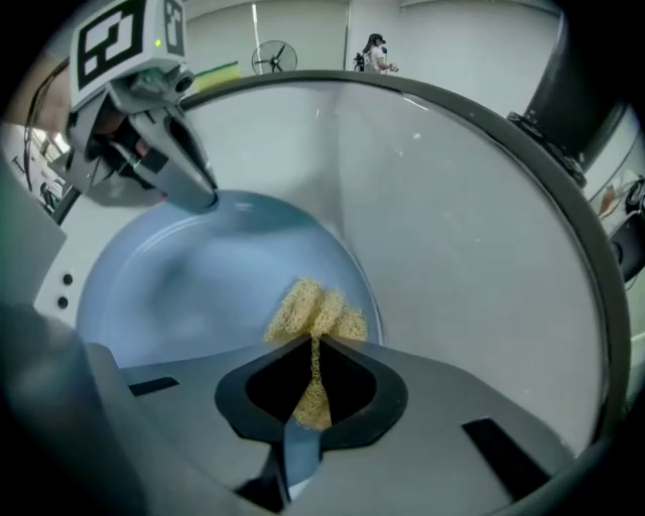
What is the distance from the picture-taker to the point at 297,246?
136 mm

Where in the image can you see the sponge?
[313,313]

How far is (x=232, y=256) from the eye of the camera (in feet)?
0.427

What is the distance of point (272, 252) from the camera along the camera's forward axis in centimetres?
13.4

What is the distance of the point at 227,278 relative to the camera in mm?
127

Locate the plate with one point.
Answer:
[191,293]

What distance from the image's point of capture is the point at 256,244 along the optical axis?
0.436 ft
